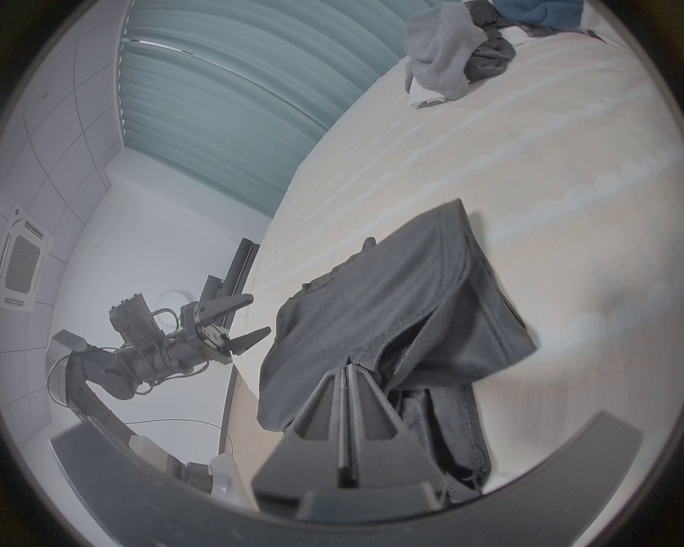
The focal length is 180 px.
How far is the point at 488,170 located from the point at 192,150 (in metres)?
2.636

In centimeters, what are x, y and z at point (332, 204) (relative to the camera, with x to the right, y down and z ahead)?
(-2.0, -14.4, 37.1)

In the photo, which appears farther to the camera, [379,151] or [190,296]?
[190,296]

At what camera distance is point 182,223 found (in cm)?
191.6

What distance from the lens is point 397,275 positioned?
0.134 m

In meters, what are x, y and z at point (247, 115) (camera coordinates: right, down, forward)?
(-0.812, -1.362, 1.173)

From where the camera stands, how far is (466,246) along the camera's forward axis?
10.1 cm

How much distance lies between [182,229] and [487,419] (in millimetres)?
2932

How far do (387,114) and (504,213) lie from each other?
42.4 centimetres

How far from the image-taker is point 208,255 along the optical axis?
2.114 meters

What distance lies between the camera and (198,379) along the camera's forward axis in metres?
1.833

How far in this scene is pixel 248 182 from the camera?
6.236 ft

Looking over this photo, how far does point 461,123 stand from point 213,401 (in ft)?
10.408

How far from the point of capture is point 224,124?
1.238 meters

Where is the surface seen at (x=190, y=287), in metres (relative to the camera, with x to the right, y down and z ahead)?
(-1.962, 0.175, 1.964)

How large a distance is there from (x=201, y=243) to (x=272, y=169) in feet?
4.522

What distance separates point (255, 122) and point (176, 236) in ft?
5.752

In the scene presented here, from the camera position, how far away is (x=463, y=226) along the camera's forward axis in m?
0.104

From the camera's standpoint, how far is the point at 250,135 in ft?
4.441

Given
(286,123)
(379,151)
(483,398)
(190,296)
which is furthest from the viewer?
(190,296)

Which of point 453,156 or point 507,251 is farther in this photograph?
point 453,156

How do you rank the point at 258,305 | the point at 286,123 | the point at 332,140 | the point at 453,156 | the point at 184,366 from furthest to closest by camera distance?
the point at 286,123 → the point at 332,140 → the point at 258,305 → the point at 184,366 → the point at 453,156

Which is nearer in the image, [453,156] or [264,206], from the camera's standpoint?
[453,156]
